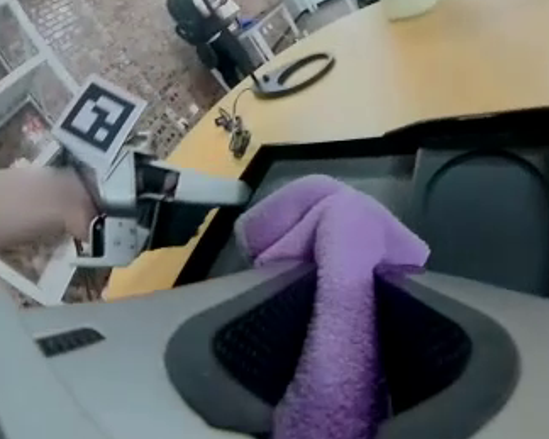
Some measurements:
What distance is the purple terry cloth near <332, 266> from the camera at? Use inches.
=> 3.8
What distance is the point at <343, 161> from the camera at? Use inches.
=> 9.5
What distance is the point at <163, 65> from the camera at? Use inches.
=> 89.0
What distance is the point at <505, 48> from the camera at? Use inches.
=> 6.7
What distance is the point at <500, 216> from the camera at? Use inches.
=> 4.5
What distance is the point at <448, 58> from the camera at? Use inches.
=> 8.9
